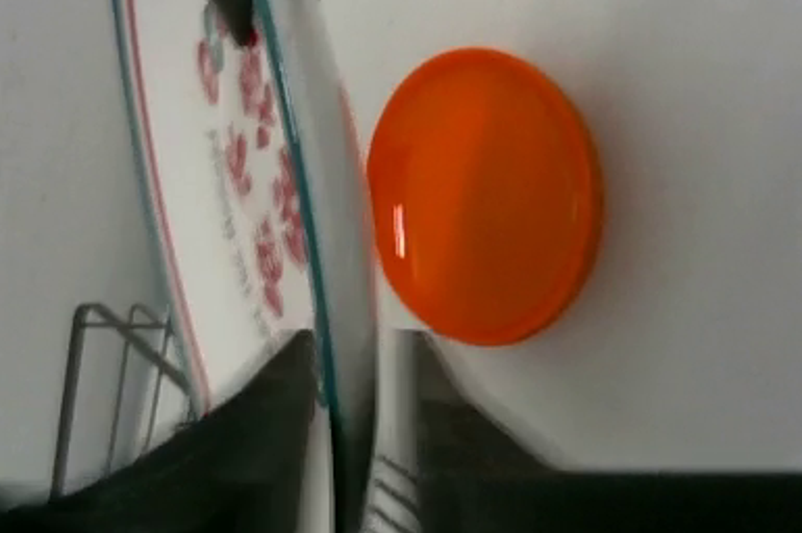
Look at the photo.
How far is the fingertip position from the orange plate at (486, 192)? Measure in cm.
28.8 cm
